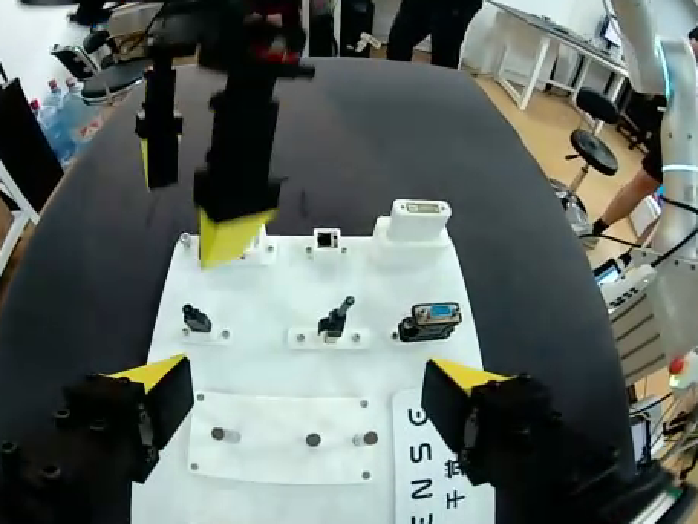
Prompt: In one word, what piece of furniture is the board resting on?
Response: Table

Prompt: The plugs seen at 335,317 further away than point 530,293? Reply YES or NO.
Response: NO

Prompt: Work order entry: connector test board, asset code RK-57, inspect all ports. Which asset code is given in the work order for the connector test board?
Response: RK-57

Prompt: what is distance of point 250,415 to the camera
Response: 189 mm

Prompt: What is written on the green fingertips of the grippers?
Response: The fingertips are yellow, not green, and no writing can be seen on them.

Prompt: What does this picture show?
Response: A robot's black grippers with yellow tips are around a white board fitted with various connectors, on a dark table in a workspace with people in the background.

